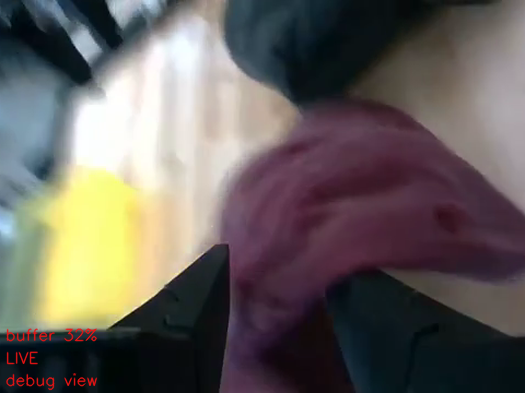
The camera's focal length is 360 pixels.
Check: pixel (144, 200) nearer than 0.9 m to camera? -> Yes
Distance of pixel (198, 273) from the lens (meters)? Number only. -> 0.083
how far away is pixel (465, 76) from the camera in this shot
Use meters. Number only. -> 0.244
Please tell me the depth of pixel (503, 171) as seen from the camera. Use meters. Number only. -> 0.213
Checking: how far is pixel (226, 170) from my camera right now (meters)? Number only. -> 0.356
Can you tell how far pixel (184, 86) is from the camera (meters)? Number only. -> 0.451
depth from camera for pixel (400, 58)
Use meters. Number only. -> 0.277
